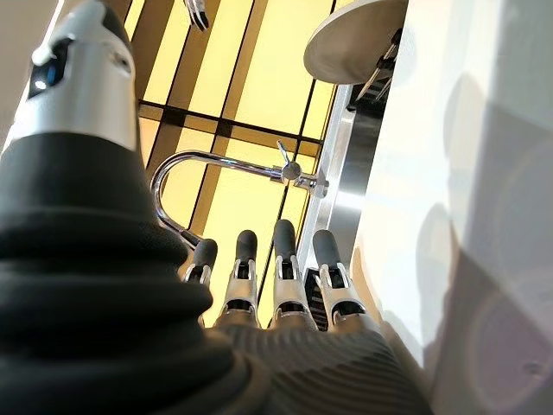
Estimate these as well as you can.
<question>At what distance from the camera does the surface at (327,226) appear?
[a] 23.8 inches
[b] 16.7 inches
[c] 34.0 inches
[d] 11.7 inches</question>
<answer>[a] 23.8 inches</answer>
